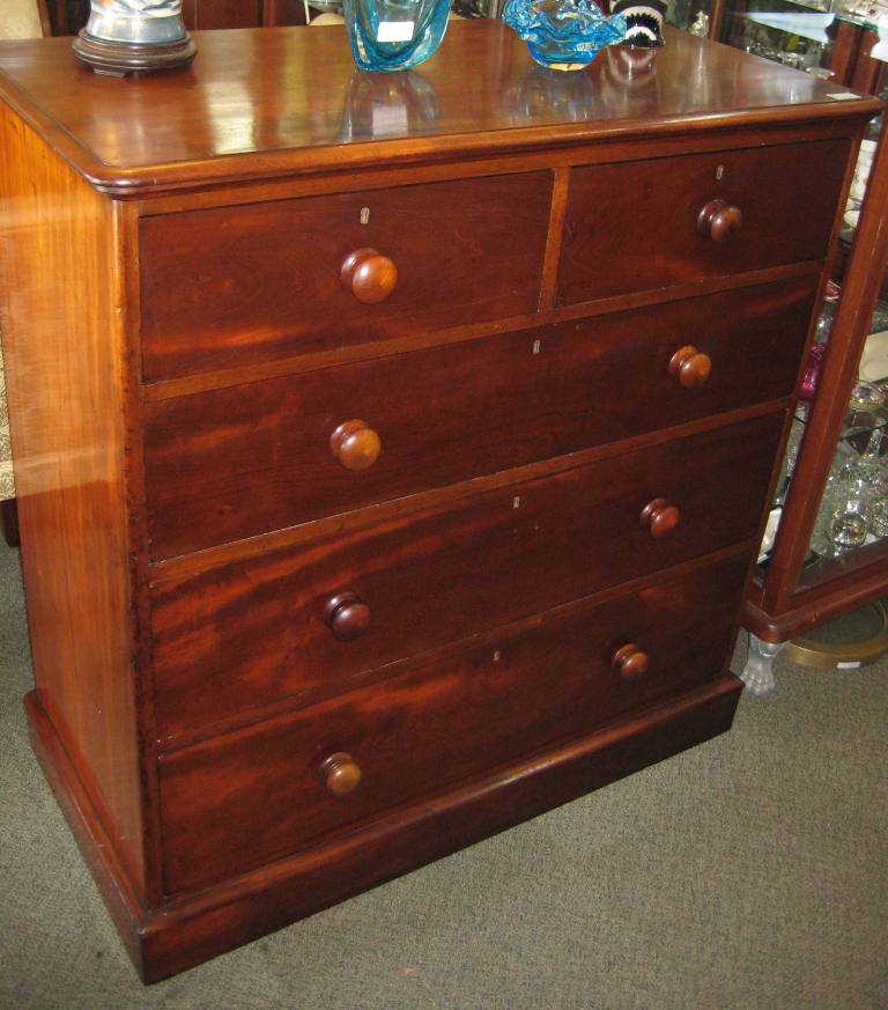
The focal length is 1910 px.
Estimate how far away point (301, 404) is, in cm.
240.1
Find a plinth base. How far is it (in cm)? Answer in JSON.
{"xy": [132, 54], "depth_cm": 242.0}
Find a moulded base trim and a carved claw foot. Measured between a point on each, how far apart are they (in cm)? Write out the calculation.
Moulded base trim: pixel (372, 841), depth ≈ 281.4 cm
Carved claw foot: pixel (761, 665), depth ≈ 330.7 cm
Offset in the image plane ≈ 68.9 cm
Depth offset = 330.7 − 281.4 = 49.3 cm
Straight-line distance = √(offset in the image plane² + depth offset²) = √(68.9² + 49.3²) = 84.7 cm
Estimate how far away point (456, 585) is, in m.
2.684
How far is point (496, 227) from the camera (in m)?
2.438
